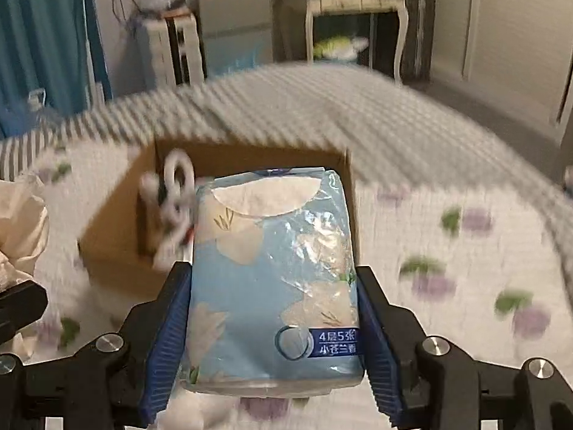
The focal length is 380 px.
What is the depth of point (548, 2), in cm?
154.0
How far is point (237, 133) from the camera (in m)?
0.60
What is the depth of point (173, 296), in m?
0.10
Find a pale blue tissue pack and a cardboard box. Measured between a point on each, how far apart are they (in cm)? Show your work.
Pale blue tissue pack: at (271, 328), depth ≈ 9.6 cm
Cardboard box: at (116, 256), depth ≈ 25.6 cm
Difference across the image ≈ 11.7 cm
Depth difference = 25.6 - 9.6 = 16.0 cm
Distance = √(difference across the image² + depth difference²) = √(11.7² + 16.0²) = 19.8 cm
